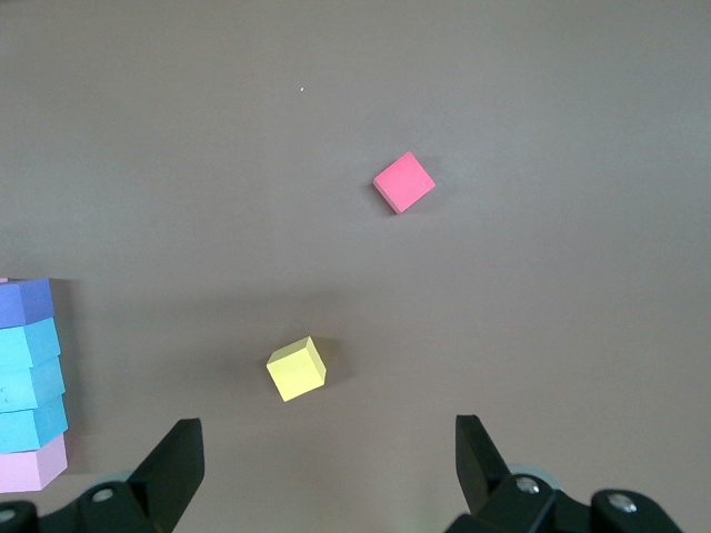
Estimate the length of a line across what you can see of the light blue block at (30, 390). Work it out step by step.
True size: about 5.8 cm
Endpoints: (25, 369), (35, 407)
Size in the image = sqrt((35 - 25)^2 + (407 - 369)^2) = 39 px
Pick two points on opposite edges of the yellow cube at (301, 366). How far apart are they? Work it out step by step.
True size: about 7.3 cm
Endpoints: (273, 380), (320, 358)
Size in the image = sqrt((320 - 273)^2 + (380 - 358)^2) = 52 px
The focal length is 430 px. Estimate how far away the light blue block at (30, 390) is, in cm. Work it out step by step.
Depth = focal length * true size / size in the image = 430 * 5.8 / 39 = 63.9 cm
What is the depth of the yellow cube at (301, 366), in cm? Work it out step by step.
Depth = focal length * true size / size in the image = 430 * 7.3 / 52 = 60.4 cm
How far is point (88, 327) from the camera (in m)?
0.653
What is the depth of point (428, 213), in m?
0.632
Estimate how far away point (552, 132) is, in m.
0.618
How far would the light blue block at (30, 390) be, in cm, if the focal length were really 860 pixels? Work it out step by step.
Depth = focal length * true size / size in the image = 860 * 5.8 / 39 = 127.9 cm
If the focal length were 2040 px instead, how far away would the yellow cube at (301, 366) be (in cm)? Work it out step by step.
Depth = focal length * true size / size in the image = 2040 * 7.3 / 52 = 286.4 cm
